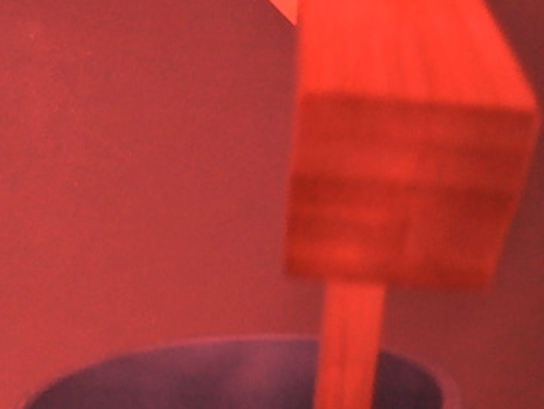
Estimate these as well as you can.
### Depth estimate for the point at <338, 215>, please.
It's 8.5 centimeters away.

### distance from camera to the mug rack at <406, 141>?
Estimated at 8.0 centimeters.

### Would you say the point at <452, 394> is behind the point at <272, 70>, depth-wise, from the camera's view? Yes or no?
no

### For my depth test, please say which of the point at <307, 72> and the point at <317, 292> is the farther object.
I think the point at <317, 292>.

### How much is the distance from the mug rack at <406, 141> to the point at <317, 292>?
Roughly 45.8 centimeters in a straight line.

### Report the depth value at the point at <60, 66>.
The point at <60, 66> sits about 44.6 centimeters away.

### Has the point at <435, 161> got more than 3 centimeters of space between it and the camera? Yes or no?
yes

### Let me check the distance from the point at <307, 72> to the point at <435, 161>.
I'd say 1.7 centimeters.

